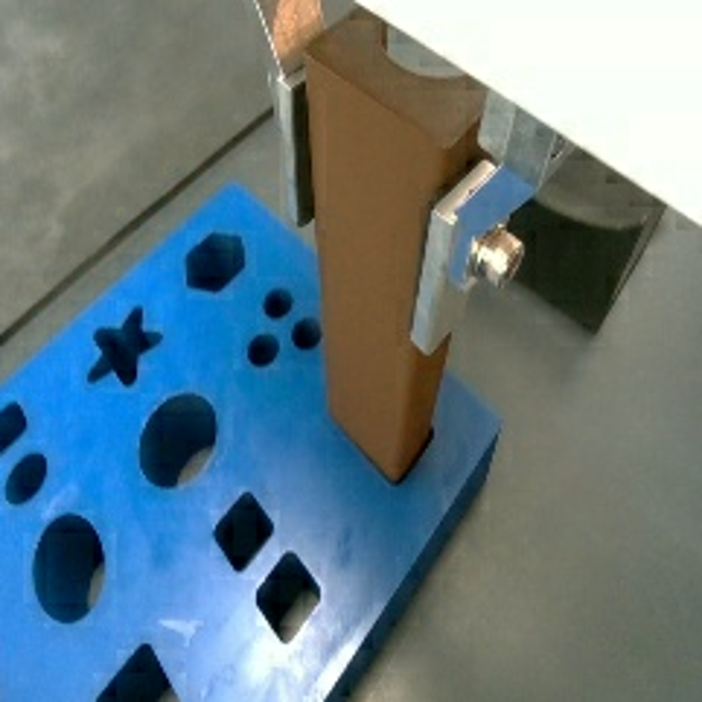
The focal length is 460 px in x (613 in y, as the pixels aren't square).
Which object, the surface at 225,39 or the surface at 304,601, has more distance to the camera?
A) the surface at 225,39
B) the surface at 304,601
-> A
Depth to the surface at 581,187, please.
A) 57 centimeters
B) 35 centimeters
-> B
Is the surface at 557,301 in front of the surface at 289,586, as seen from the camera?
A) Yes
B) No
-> B
